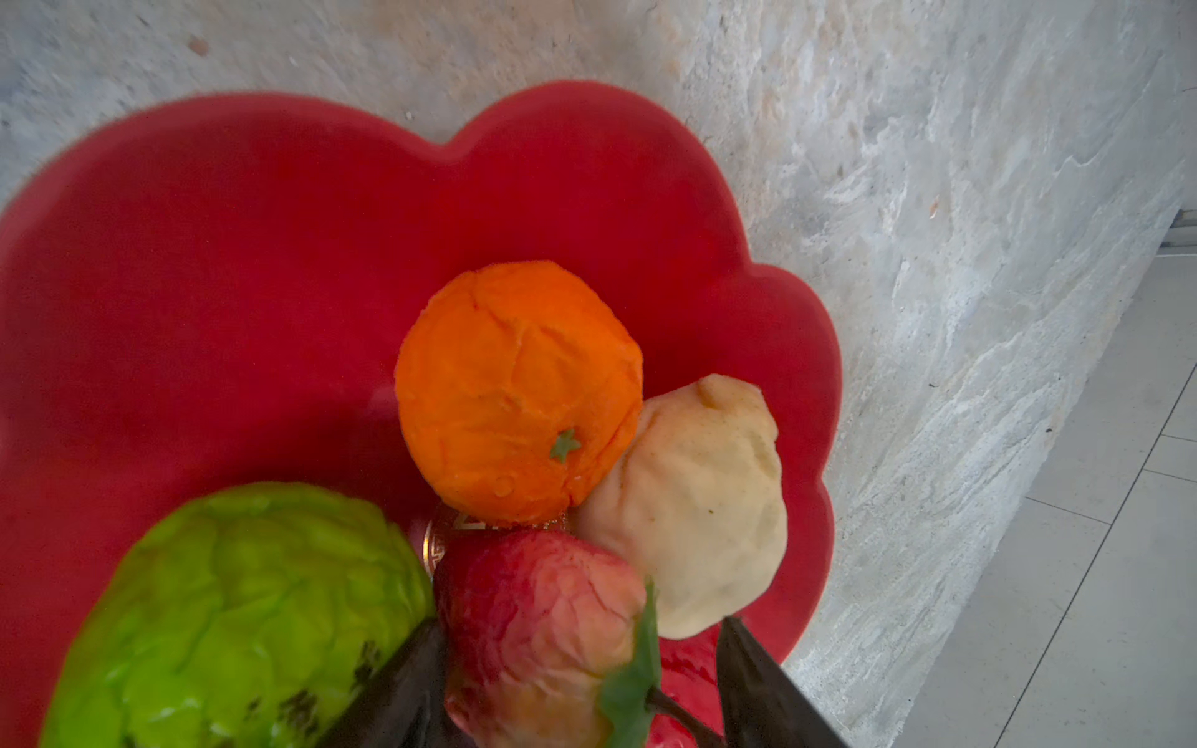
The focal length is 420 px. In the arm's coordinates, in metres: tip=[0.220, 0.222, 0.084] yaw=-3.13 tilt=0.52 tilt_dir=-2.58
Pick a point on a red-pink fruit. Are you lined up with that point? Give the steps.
Red-pink fruit: at (538, 598)
Where the gripper would land: (584, 632)
Error right in the picture ≈ -0.011 m
Error up in the picture ≈ 0.011 m
Picture right, in the arm's axes = (cos(yaw), sin(yaw)) = (cos(-3.13), sin(-3.13)) = (-1.000, -0.012)
Picture up, in the arm's axes = (-sin(yaw), cos(yaw)) = (0.012, -1.000)
Move = error right · picture right + error up · picture up = -0.011 · (-1.000, -0.012) + 0.011 · (0.012, -1.000) = (0.011, -0.011) m
Target = tip + move = (0.220, 0.222) + (0.011, -0.011) = (0.231, 0.211) m
Distance to move = √(0.011² + (-0.011)²) = 0.016 m
Lined up (within 0.02 m)? 0.016 < 0.02, so yes
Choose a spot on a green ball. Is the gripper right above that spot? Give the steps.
Green ball: at (251, 614)
Where the gripper would land: (584, 632)
Error right in the picture ≈ -0.060 m
Error up in the picture ≈ 0.021 m
Picture right, in the arm's axes = (cos(yaw), sin(yaw)) = (cos(-3.13), sin(-3.13)) = (-1.000, -0.012)
Picture up, in the arm's axes = (-sin(yaw), cos(yaw)) = (0.012, -1.000)
Move = error right · picture right + error up · picture up = -0.060 · (-1.000, -0.012) + 0.021 · (0.012, -1.000) = (0.060, -0.020) m
Target = tip + move = (0.220, 0.222) + (0.060, -0.020) = (0.280, 0.202) m
Distance to move = √(0.060² + (-0.020)²) = 0.063 m
Lined up (within 0.02 m)? 0.063 ≥ 0.02, so no
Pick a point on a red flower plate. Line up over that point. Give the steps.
Red flower plate: at (230, 250)
Where the gripper would land: (584, 632)
Error right in the picture ≈ -0.063 m
Error up in the picture ≈ 0.078 m
Picture right, in the arm's axes = (cos(yaw), sin(yaw)) = (cos(-3.13), sin(-3.13)) = (-1.000, -0.012)
Picture up, in the arm's axes = (-sin(yaw), cos(yaw)) = (0.012, -1.000)
Move = error right · picture right + error up · picture up = -0.063 · (-1.000, -0.012) + 0.078 · (0.012, -1.000) = (0.064, -0.077) m
Target = tip + move = (0.220, 0.222) + (0.064, -0.077) = (0.284, 0.145) m
Distance to move = √(0.064² + (-0.077)²) = 0.100 m
Lined up before moving (within 0.02 m)? 0.100 ≥ 0.02, so no
